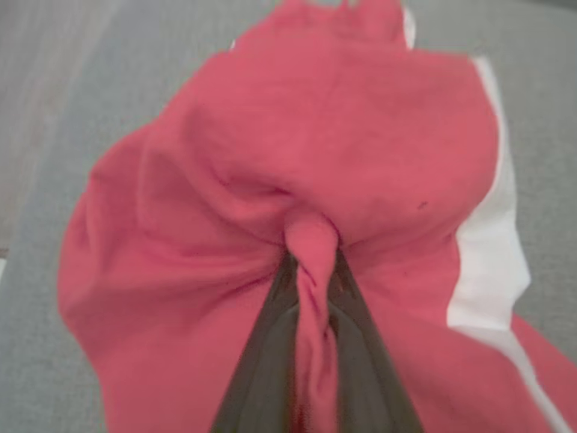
est. distance the surface at (213, 195) to the surface at (563, 130)	0.160 metres
far object the surface at (112, 139) vs the surface at (213, 195)	the surface at (112, 139)
distance between the surface at (539, 388) and the surface at (112, 139)	0.201 metres
range to the surface at (563, 130)	0.127 metres
closest to lens, the surface at (539, 388) or the surface at (137, 107)	the surface at (539, 388)
camera-to-surface at (110, 84) distance	0.152 metres
